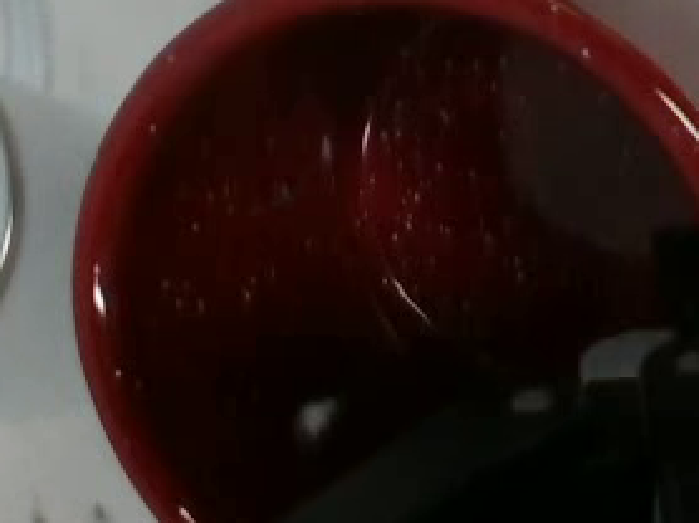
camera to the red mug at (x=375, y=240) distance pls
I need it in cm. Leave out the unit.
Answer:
25.4
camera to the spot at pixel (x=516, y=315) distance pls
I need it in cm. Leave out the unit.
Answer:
25.5
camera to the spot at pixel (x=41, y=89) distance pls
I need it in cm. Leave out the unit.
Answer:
37.0
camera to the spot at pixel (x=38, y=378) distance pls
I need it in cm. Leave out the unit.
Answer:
35.7
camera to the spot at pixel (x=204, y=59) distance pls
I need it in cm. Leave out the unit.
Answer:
19.2
